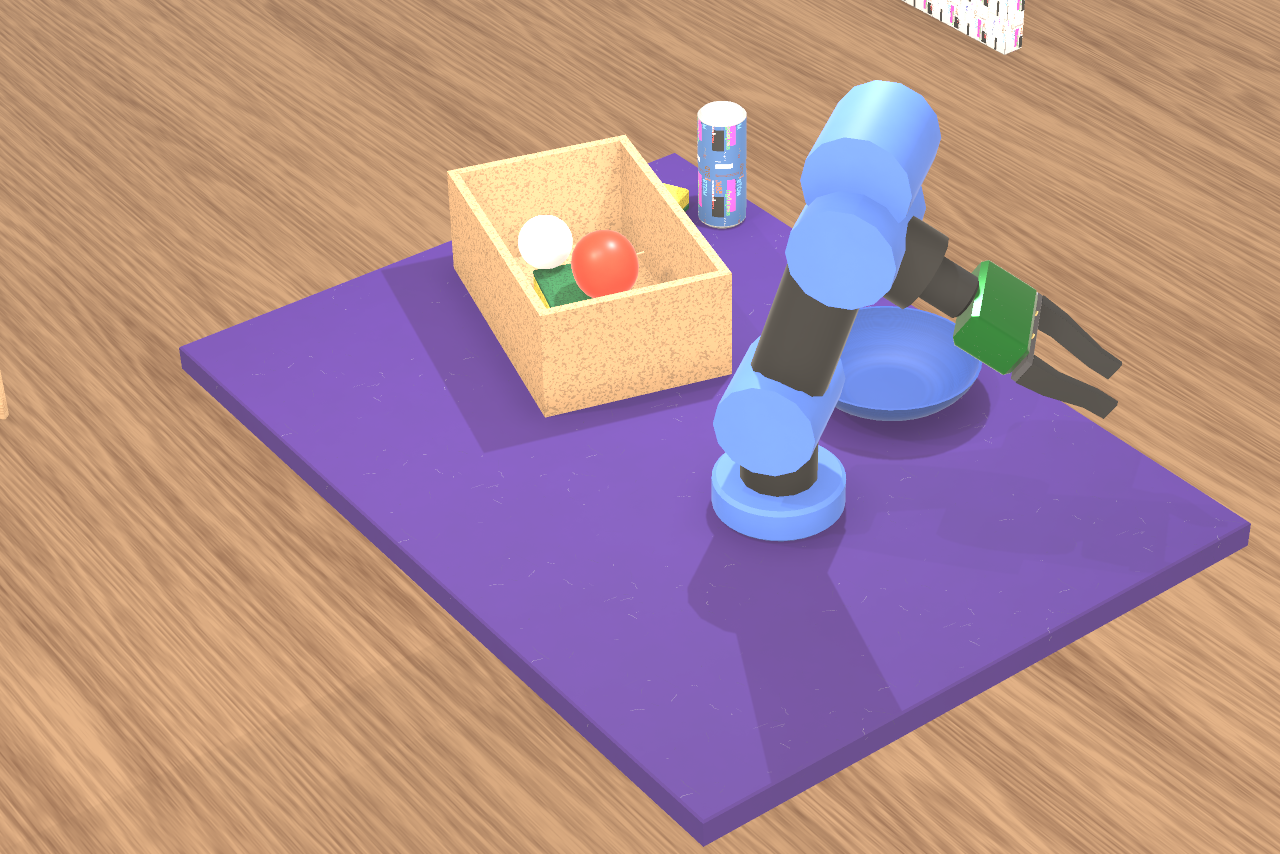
The camera sees the can at x=722, y=164 at a depth of 2.84 m.
The camera is separated from the point at x=492, y=273 by 2.68 m.
The real-world distance between the bowl at x=903, y=365 and the can at x=722, y=164 is approximately 0.33 m.
The camera sees the ball at x=545, y=242 at a depth of 2.72 m.
The distance between the lens and the point at x=466, y=259 is 2.77 m.
The depth of the bowl at x=903, y=365 is 2.66 m.
